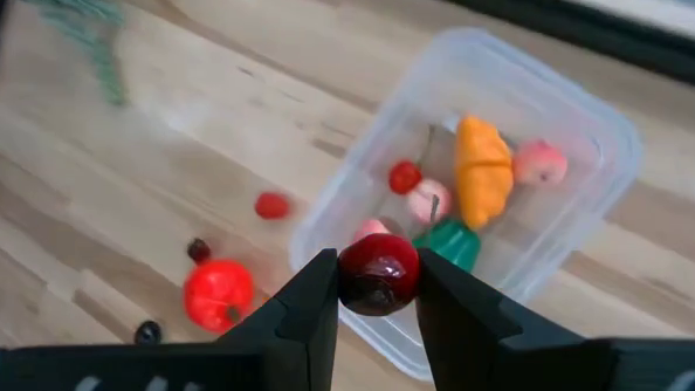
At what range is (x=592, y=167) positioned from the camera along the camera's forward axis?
0.26 metres

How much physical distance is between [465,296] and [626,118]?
0.824 ft

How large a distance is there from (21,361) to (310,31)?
320mm

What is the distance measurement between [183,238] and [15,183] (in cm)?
23.6

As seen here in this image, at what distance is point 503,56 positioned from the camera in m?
0.27

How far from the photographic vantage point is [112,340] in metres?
0.39

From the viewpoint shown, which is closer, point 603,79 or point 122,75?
point 603,79

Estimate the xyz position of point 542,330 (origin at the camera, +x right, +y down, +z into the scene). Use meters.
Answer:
(0.031, 0.022, 0.061)

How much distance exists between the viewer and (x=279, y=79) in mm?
325

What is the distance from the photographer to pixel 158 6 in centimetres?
36.0

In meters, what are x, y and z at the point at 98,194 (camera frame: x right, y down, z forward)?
(-0.257, -0.001, 0.388)

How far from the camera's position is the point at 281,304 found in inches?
2.78

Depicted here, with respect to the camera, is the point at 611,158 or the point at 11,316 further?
the point at 11,316

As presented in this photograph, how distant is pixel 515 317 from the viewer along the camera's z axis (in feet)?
0.21

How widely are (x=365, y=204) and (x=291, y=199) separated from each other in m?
0.07

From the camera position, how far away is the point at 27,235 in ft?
1.38

